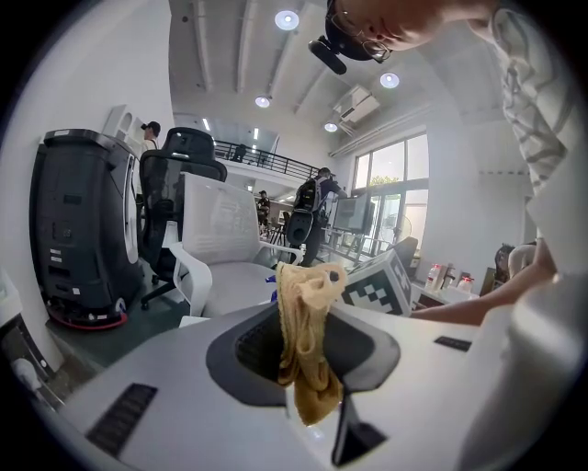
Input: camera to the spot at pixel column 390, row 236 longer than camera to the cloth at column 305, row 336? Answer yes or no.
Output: Yes.
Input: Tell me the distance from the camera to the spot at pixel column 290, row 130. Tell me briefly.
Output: Approximately 5.02 meters.
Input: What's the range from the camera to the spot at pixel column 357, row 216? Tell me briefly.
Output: Somewhere near 1.44 meters.
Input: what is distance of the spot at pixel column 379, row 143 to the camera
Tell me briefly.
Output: About 3.99 meters from the camera.
